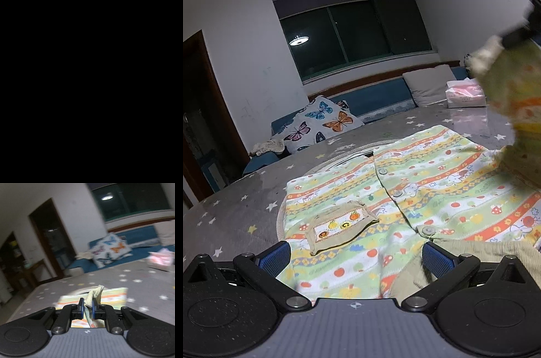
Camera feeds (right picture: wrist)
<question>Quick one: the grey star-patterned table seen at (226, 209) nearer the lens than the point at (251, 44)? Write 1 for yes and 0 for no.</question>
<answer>1</answer>
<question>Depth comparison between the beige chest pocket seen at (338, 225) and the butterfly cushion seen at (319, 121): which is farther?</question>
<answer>the butterfly cushion</answer>
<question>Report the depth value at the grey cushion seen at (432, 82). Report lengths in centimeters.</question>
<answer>180cm</answer>
